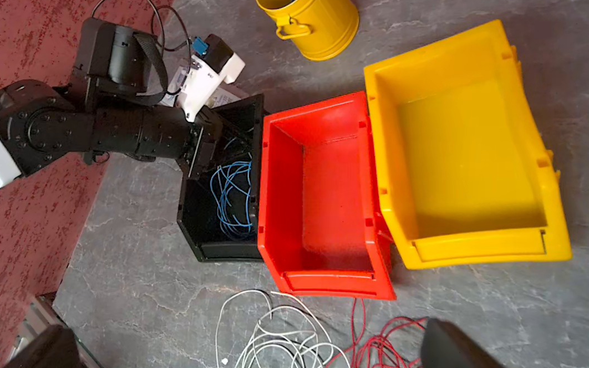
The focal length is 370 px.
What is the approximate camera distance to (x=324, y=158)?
470 mm

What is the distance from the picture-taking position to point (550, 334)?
1.116 feet

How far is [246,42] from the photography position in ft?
1.961

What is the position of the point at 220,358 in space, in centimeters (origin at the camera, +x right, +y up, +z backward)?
(-9.4, -19.5, -47.5)

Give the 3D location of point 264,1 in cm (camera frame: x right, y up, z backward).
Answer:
(-3.9, 21.6, -45.1)

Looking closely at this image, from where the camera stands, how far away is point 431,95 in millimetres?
421

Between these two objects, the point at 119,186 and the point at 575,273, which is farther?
the point at 119,186

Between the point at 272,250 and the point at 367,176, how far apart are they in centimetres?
12.3

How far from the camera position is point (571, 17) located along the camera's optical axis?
382 mm

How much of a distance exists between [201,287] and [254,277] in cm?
8.9

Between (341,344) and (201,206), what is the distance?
22.3 centimetres

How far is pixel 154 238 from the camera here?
0.586m

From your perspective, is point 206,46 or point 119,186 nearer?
point 206,46

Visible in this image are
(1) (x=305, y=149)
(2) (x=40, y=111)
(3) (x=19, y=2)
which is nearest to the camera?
(2) (x=40, y=111)

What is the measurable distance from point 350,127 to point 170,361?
37.1 cm

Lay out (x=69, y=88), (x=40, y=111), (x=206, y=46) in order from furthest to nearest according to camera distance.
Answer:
(x=206, y=46)
(x=69, y=88)
(x=40, y=111)

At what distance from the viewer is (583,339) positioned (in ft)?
1.085

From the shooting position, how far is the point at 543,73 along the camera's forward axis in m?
0.382

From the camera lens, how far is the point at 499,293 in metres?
0.361

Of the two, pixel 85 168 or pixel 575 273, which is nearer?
pixel 575 273

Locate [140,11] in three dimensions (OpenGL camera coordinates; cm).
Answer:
(-34.6, 35.9, -76.0)

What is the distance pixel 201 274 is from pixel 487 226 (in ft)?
1.138

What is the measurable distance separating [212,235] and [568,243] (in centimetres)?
36.4
